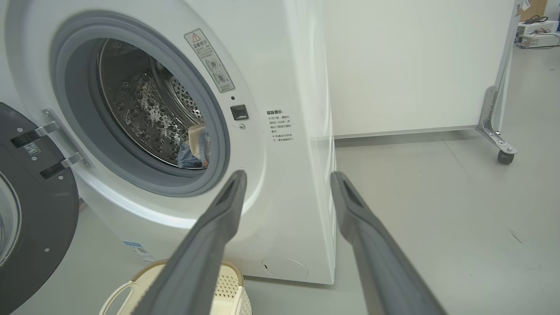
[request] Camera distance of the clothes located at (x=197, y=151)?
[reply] 44.0 centimetres.
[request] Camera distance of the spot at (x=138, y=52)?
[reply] 54.3 centimetres.
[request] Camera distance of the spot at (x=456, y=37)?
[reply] 63.0 centimetres.
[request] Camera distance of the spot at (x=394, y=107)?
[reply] 77.5 centimetres.
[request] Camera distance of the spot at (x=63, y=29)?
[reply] 26.3 centimetres.
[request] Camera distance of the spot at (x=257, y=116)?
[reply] 27.7 centimetres.
